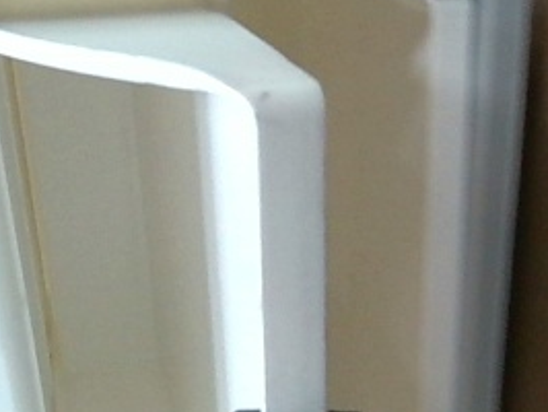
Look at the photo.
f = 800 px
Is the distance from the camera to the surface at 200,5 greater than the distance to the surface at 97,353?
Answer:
No
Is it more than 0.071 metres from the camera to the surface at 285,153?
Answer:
Yes
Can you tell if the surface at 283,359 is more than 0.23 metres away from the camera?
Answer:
No
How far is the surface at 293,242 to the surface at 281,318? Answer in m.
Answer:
0.014
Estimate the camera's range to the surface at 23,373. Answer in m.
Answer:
0.209
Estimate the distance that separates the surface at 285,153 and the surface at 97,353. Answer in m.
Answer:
0.357
